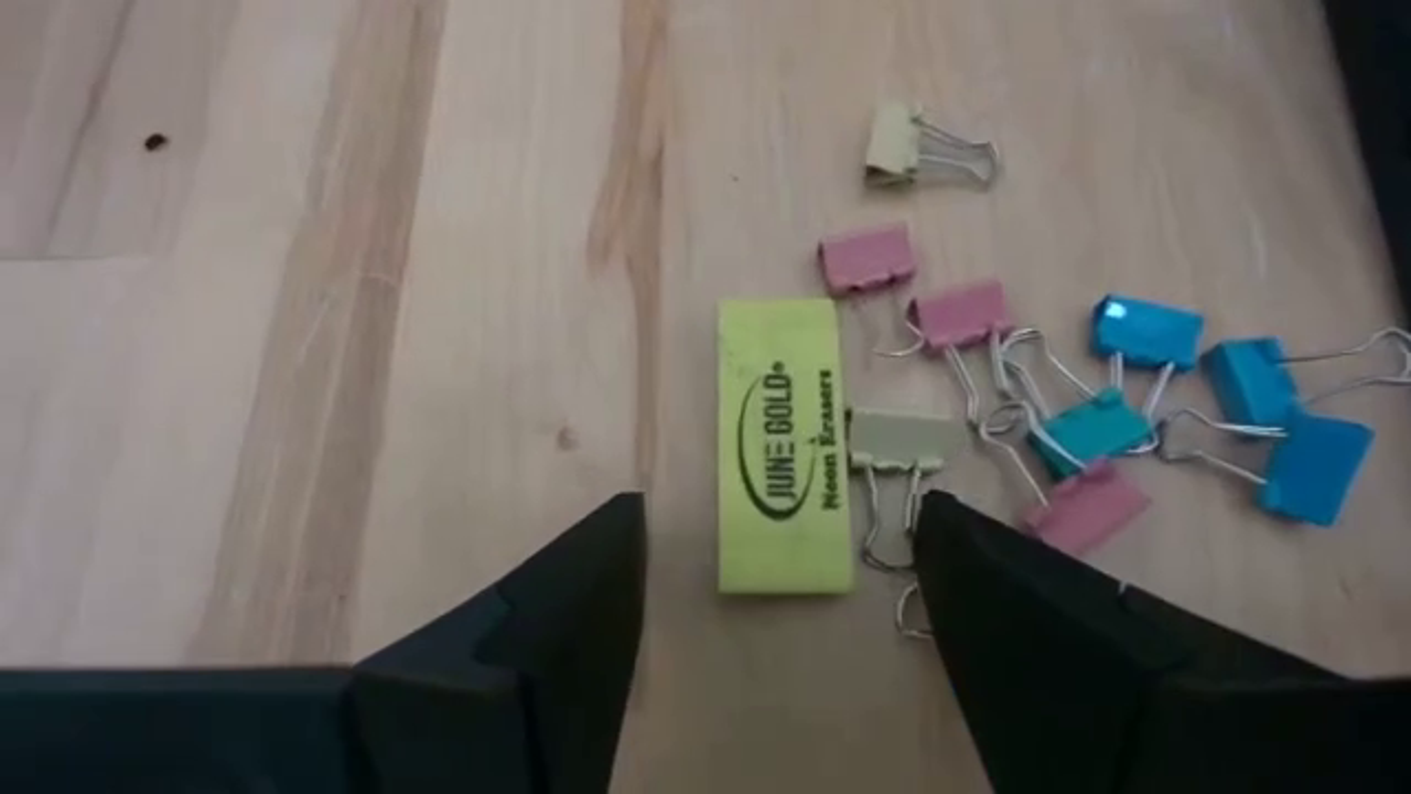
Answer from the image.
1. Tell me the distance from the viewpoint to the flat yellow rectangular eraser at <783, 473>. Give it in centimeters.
Measured from the camera, the flat yellow rectangular eraser at <783, 473> is 11.4cm away.
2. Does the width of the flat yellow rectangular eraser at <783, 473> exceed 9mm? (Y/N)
Y.
